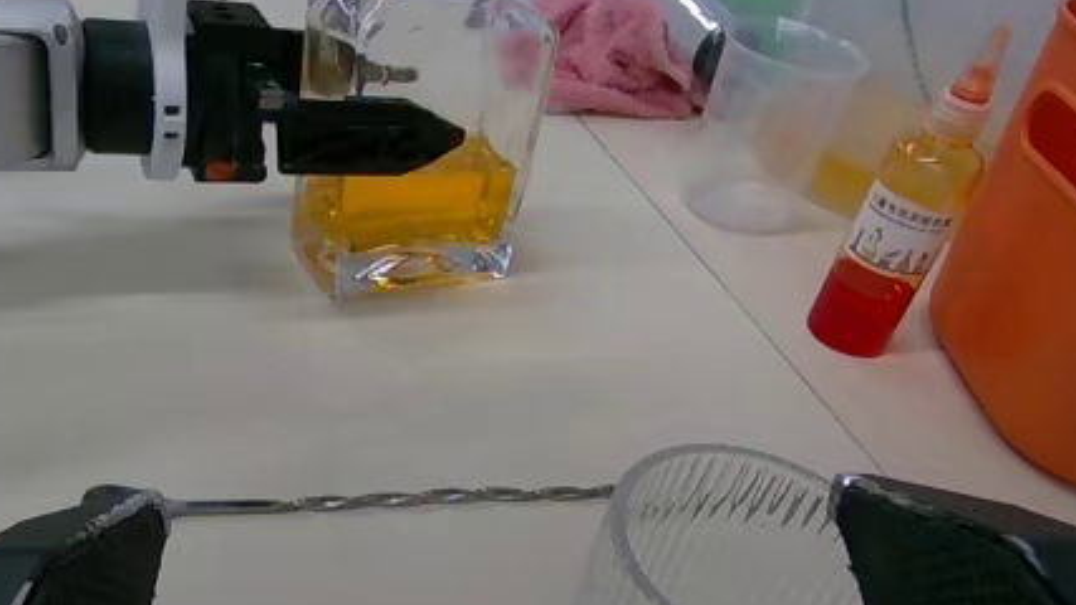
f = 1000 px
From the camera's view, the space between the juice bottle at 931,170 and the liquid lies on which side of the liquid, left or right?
right

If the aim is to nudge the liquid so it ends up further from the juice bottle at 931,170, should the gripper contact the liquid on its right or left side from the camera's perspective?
right

